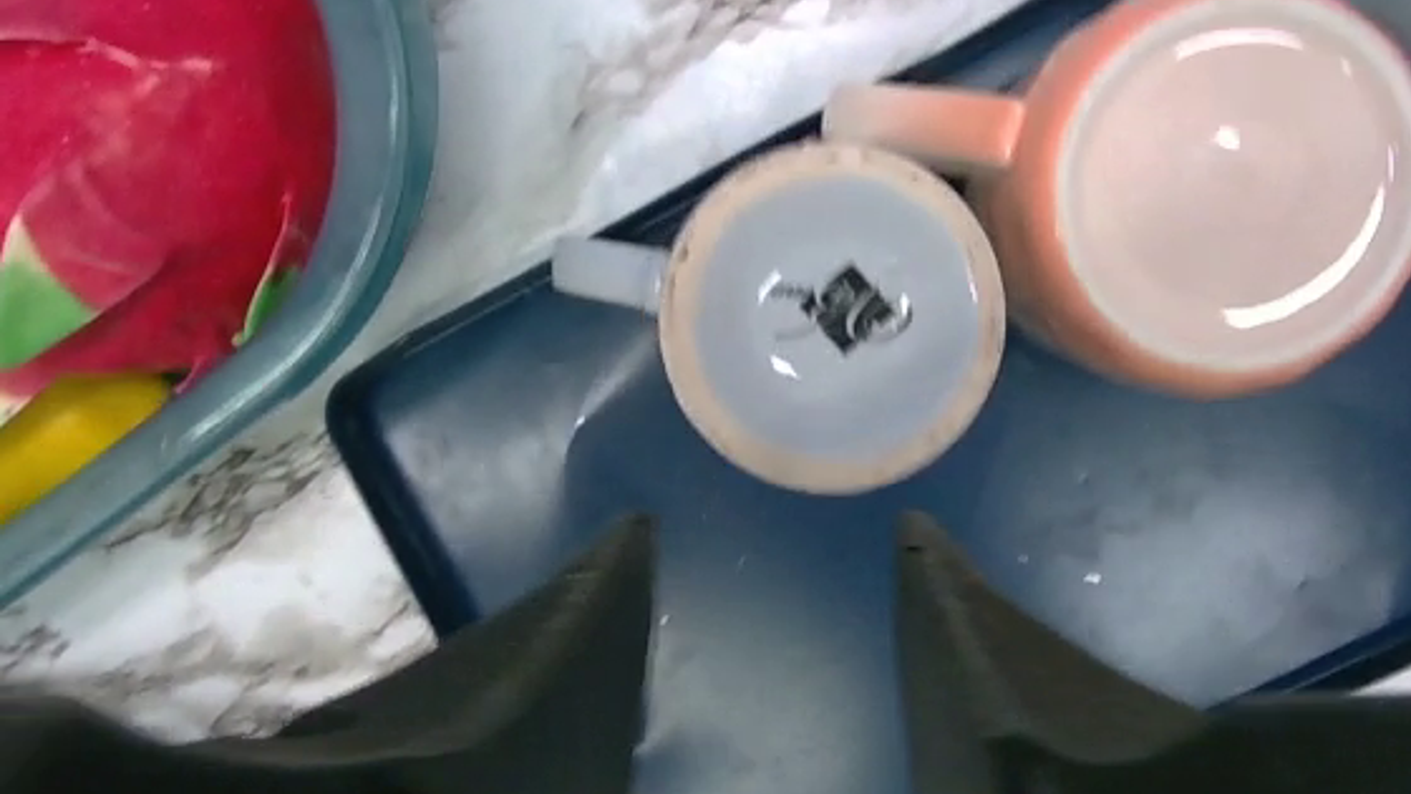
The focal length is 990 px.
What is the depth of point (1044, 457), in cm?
28.7
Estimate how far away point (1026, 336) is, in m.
0.281
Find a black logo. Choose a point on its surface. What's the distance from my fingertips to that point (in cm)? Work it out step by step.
Where the fingertips would meet: pixel (772, 539), depth ≈ 14.9 cm
Black logo: pixel (847, 308), depth ≈ 19.1 cm
Ahead = object depth - fingertip depth = 19.1 - 14.9 = 4.2 cm
Right of the fingertips ≈ 1.3 cm
Down from the fingertips ≈ -3.9 cm
Distance = sqrt(ahead^2 + right^2 + down^2) = sqrt(4.2^2 + 1.3^2 + (-3.9)^2) = 5.9 cm
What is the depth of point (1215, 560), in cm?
28.9
